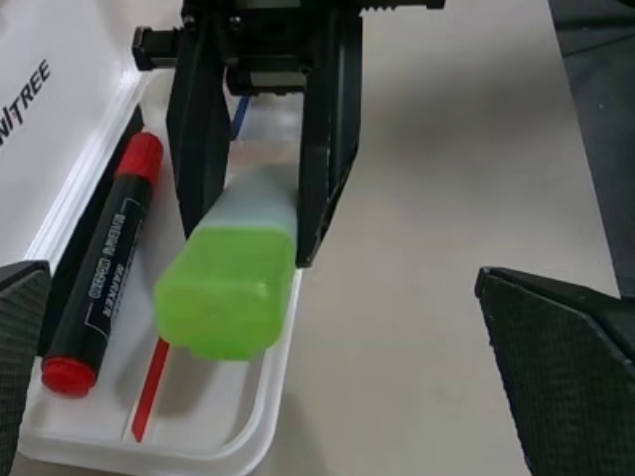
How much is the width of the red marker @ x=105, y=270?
1.6 centimeters
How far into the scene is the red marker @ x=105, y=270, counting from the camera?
I'd estimate 21.0 centimeters.
